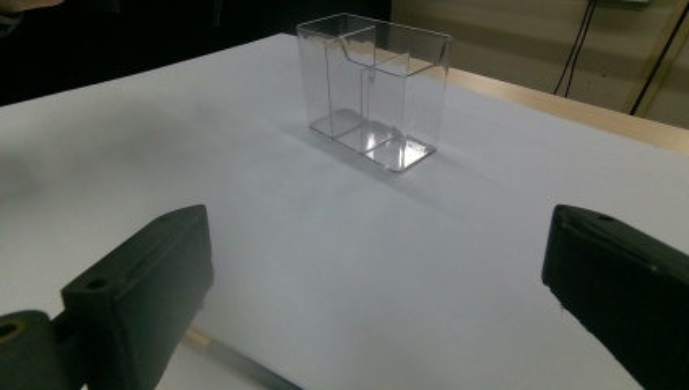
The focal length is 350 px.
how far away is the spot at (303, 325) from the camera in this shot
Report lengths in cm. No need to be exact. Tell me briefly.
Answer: The spot at (303, 325) lies at roughly 20 cm from the camera.
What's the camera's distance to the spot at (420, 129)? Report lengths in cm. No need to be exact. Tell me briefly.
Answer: The depth of the spot at (420, 129) is 29 cm.
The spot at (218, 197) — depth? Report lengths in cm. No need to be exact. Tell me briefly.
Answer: The distance from the camera to the spot at (218, 197) is 29 cm.
